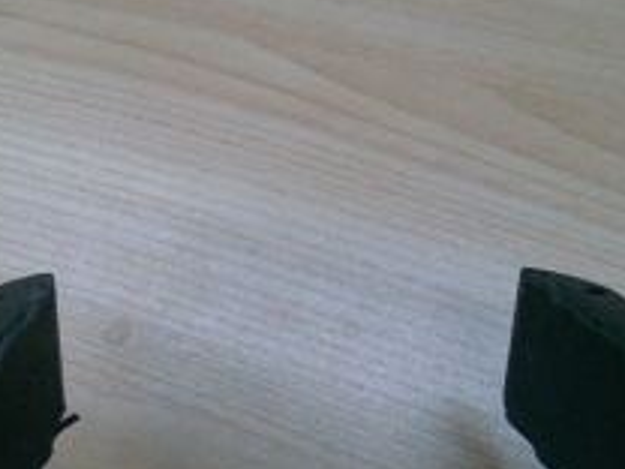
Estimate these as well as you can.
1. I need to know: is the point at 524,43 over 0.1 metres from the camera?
yes
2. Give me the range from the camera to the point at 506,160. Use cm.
It's roughly 15.0 centimetres from the lens.
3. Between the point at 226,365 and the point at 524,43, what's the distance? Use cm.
Best guess: 10.9 centimetres.
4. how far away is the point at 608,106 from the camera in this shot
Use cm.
The camera is 15.9 centimetres from the point at 608,106.
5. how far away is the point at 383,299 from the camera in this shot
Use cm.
The camera is 13.1 centimetres from the point at 383,299.
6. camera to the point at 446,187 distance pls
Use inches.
5.7 inches.
